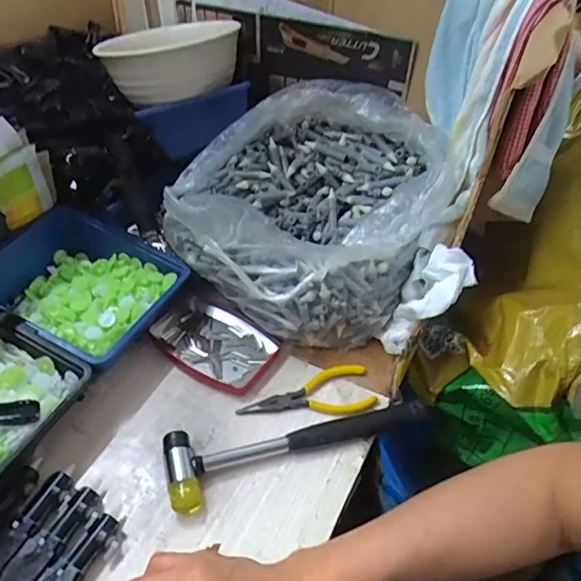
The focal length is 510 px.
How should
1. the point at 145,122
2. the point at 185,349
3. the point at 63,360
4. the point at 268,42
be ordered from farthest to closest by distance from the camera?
the point at 268,42, the point at 145,122, the point at 185,349, the point at 63,360

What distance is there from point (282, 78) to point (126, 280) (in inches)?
13.13

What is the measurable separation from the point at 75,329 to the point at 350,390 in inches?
10.33

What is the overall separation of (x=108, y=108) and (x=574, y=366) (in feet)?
1.740

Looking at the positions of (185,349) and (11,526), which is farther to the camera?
(185,349)

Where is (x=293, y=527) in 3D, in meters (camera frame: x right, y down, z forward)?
(0.002, 0.186, 0.404)

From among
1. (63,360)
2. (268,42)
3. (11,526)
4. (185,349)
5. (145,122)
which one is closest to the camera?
(11,526)

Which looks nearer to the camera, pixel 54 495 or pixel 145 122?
pixel 54 495

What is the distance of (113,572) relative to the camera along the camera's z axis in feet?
1.229

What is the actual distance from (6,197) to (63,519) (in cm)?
29.5

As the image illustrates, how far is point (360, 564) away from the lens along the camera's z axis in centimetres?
33.6

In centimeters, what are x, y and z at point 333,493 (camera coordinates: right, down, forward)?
(3.5, 16.8, 42.7)

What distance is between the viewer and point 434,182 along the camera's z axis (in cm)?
49.1

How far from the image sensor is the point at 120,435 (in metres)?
0.451

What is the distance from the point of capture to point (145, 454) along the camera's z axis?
1.442 feet

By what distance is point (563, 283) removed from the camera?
0.544 m

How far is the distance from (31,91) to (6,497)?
1.312ft

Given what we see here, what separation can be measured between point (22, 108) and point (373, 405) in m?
0.460

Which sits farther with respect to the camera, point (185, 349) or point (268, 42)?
point (268, 42)

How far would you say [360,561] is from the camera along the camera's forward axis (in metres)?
0.337

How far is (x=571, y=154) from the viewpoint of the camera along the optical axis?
22.66 inches

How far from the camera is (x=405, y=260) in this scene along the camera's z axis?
51.6 cm

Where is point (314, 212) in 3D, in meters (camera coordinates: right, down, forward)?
(0.027, -0.086, 0.572)
